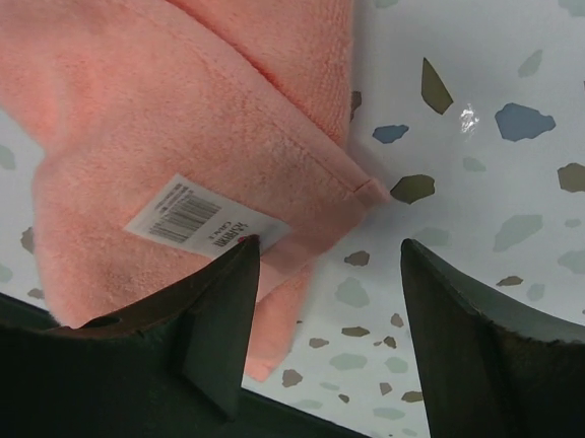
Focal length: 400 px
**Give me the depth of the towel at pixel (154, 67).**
12.8cm

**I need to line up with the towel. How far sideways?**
Left by 5.6cm

